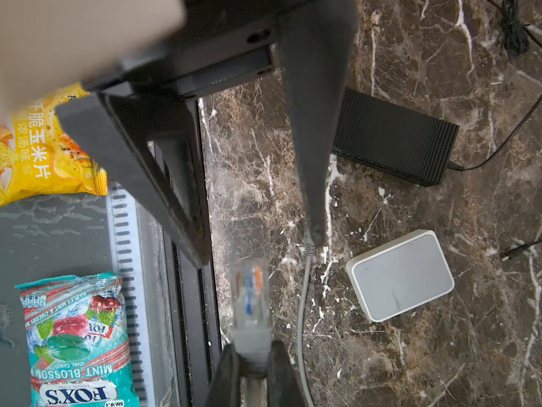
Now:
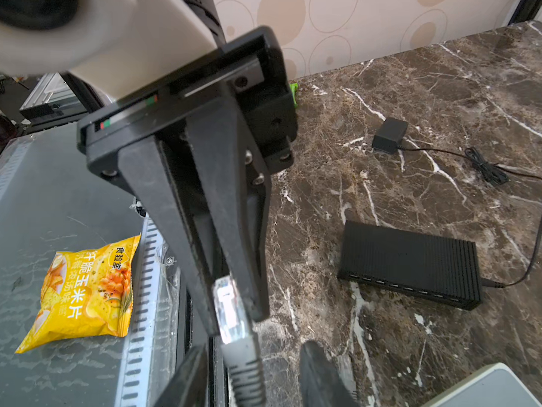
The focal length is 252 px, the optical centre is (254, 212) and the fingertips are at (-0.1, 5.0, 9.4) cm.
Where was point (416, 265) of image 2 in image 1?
[396, 145]
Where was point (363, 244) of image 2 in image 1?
[352, 116]
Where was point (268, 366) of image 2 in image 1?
[246, 223]
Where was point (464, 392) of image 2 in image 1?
[396, 249]
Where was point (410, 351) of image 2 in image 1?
[365, 216]
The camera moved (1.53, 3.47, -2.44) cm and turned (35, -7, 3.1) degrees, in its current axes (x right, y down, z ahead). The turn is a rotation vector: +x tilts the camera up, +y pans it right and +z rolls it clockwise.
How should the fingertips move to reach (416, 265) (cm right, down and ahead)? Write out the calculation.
In image 1: (396, 145)
Lens distortion: small, but non-square pixels can throw off triangulation
Estimated depth ≈ 28.3 cm
Right of the camera ≈ 18.2 cm
Down from the camera ≈ 5.6 cm
From the fingertips = (right, down, depth) - fingertips = (18.2, 5.6, 28.3) - (-0.1, 5.0, 9.4) = (18.3, 0.6, 18.9) cm
Would the fingertips close on that exact spot? no
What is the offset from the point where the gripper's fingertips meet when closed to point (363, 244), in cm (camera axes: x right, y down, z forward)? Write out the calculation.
In image 1: (352, 116)
Lens distortion: small, but non-square pixels can throw off triangulation
Estimated depth ≈ 30.6 cm
Right of the camera ≈ 13.2 cm
Down from the camera ≈ 3.6 cm
From the fingertips = (right, down, depth) - fingertips = (13.2, 3.6, 30.6) - (-0.1, 5.0, 9.4) = (13.3, -1.4, 21.2) cm
Would the fingertips close on that exact spot? no
